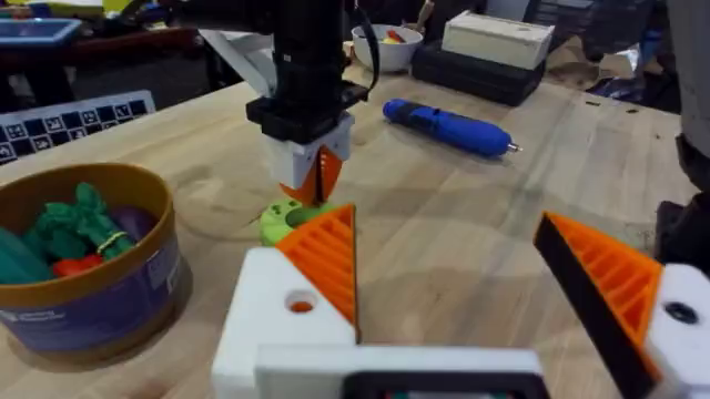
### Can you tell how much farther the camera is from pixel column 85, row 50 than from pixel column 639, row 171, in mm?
646 mm.

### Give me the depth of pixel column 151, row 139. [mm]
572 mm.

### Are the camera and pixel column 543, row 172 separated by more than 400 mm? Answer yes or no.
Yes.

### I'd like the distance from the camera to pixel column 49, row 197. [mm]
328 mm.

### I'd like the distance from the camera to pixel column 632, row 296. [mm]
156 mm.

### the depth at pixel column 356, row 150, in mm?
582 mm.

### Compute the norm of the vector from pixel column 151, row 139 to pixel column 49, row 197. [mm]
263 mm.

